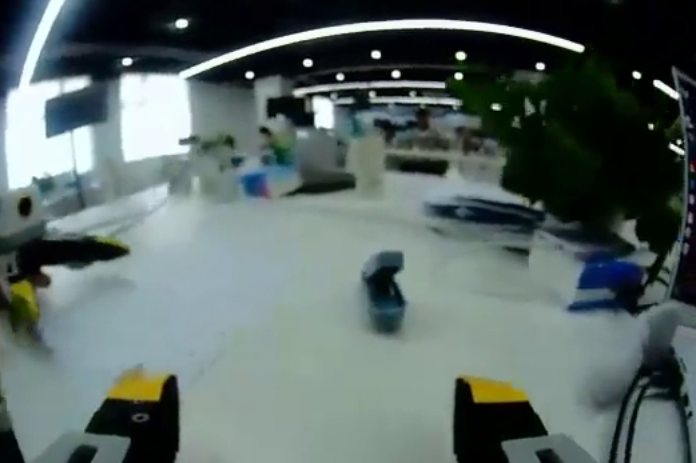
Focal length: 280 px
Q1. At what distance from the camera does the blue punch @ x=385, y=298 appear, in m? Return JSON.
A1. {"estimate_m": 0.205}

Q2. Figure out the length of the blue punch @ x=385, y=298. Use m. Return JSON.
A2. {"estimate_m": 0.057}

